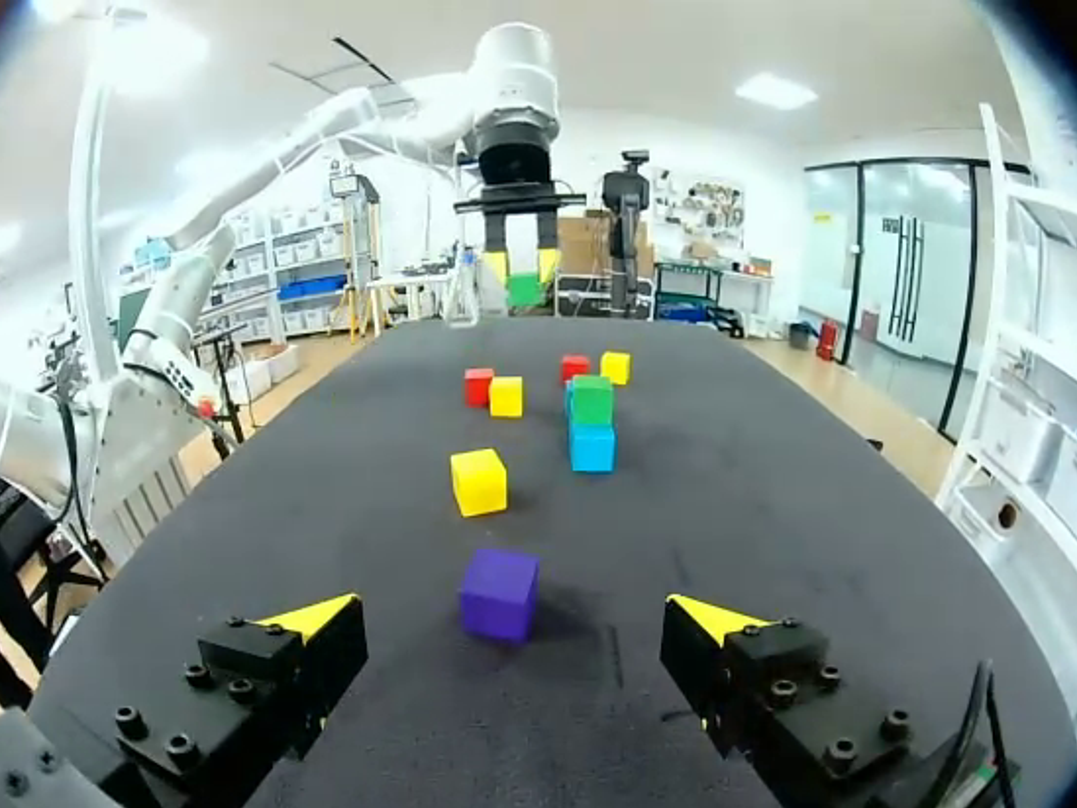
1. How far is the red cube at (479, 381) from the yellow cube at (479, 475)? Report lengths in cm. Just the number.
18.4
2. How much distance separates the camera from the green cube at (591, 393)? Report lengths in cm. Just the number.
30.0
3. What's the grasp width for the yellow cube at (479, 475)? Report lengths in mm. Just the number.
32
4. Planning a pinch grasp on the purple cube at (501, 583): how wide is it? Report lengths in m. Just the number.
0.031
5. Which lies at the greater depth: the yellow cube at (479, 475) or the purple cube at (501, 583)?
yellow cube
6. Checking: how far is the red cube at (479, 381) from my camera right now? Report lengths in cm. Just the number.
41.4
